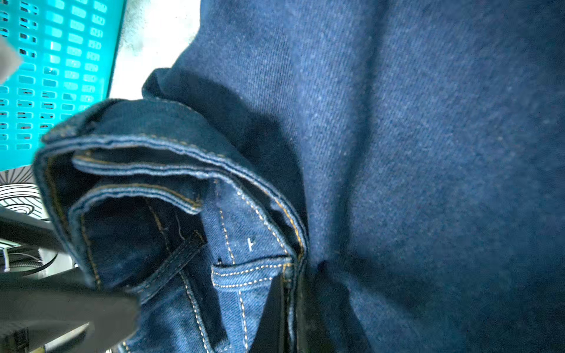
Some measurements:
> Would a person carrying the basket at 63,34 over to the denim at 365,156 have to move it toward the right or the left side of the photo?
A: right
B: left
A
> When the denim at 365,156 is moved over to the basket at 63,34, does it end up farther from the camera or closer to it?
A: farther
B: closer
A
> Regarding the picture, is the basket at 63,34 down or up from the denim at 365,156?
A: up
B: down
A
